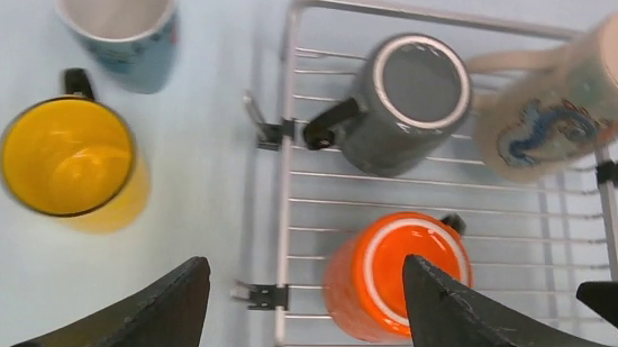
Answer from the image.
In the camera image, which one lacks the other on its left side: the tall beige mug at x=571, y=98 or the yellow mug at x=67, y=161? The yellow mug.
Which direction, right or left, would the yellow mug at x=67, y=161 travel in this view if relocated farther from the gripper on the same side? Left.
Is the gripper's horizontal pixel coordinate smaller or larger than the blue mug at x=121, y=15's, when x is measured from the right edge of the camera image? Smaller.
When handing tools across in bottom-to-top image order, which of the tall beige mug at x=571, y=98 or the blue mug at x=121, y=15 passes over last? The blue mug.
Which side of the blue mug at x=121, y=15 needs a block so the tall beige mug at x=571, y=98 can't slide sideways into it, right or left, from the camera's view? Right.
